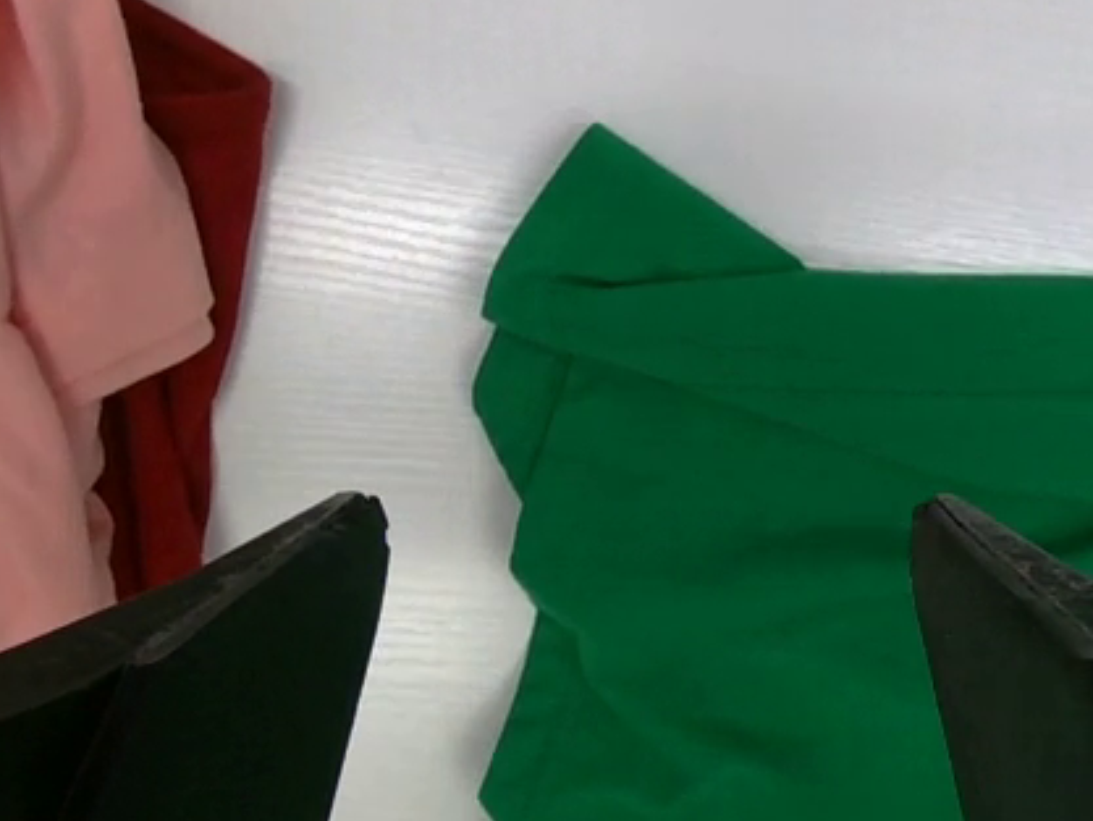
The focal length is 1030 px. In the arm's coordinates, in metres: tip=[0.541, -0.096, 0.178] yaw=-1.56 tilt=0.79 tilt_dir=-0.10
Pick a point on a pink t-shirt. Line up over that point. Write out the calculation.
Pink t-shirt: pixel (19, 242)
Spot straight below the gripper: (617, 395)
Error right in the image ~ -0.142 m
Error up in the image ~ 0.044 m
Image right, in the arm's axes = (cos(yaw), sin(yaw)) = (cos(-1.56), sin(-1.56)) = (0.011, -1.000)
Image up, in the arm's axes = (-sin(yaw), cos(yaw)) = (1.000, 0.011)
Move = error right * image right + error up * image up = -0.142 * (0.011, -1.000) + 0.044 * (1.000, 0.011) = (0.042, 0.142) m
Target = tip + move = (0.541, -0.096) + (0.042, 0.142) = (0.583, 0.046) m
Length of the move = sqrt(0.042**2 + 0.142**2) = 0.148 m
Lined up before the move (within 0.02 m)? 0.148 >= 0.02, so no
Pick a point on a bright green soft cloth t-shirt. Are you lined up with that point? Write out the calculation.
Bright green soft cloth t-shirt: pixel (724, 420)
Spot straight below the gripper: (617, 395)
Error right in the image ~ 0.031 m
Error up in the image ~ -0.007 m
Image right, in the arm's axes = (cos(yaw), sin(yaw)) = (cos(-1.56), sin(-1.56)) = (0.011, -1.000)
Image up, in the arm's axes = (-sin(yaw), cos(yaw)) = (1.000, 0.011)
Move = error right * image right + error up * image up = 0.031 * (0.011, -1.000) + (-0.007) * (1.000, 0.011) = (-0.007, -0.031) m
Target = tip + move = (0.541, -0.096) + (-0.007, -0.031) = (0.534, -0.127) m
Length of the move = sqrt((-0.007)**2 + (-0.031)**2) = 0.032 m
Lined up (within 0.02 m)? 0.032 >= 0.02, so no
